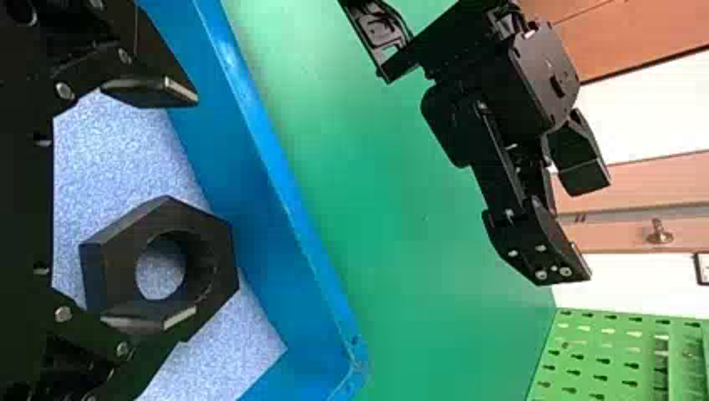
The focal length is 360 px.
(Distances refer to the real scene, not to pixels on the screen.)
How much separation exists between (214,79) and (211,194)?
9.3 centimetres

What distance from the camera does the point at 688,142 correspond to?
68.31 inches

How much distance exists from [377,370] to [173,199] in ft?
1.081

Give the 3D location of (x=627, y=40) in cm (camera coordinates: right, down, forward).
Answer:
(138.4, -83.2, 181.8)

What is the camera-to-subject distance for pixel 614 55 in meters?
1.898

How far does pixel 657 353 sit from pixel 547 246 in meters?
0.865

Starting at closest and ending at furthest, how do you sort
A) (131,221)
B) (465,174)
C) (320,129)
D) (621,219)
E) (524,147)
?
(524,147) < (131,221) < (320,129) < (465,174) < (621,219)

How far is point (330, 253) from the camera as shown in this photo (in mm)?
414

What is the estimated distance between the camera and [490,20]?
0.159 metres

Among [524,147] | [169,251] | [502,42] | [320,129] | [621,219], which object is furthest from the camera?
[621,219]

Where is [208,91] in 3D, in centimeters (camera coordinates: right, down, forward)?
(-10.5, -8.0, 25.4)

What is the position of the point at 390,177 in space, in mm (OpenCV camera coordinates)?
(49, -37, 516)

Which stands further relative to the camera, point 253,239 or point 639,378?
point 639,378

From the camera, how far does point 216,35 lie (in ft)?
0.810

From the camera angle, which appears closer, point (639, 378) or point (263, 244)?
point (263, 244)

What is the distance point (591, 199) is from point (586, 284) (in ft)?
2.030

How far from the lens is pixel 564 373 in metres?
0.795

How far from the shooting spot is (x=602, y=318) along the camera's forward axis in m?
0.897

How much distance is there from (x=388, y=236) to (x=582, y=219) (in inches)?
55.53

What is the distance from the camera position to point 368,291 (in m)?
0.454

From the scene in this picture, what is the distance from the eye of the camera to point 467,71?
0.173 m

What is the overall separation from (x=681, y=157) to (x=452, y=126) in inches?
80.36

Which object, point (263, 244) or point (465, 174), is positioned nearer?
point (263, 244)
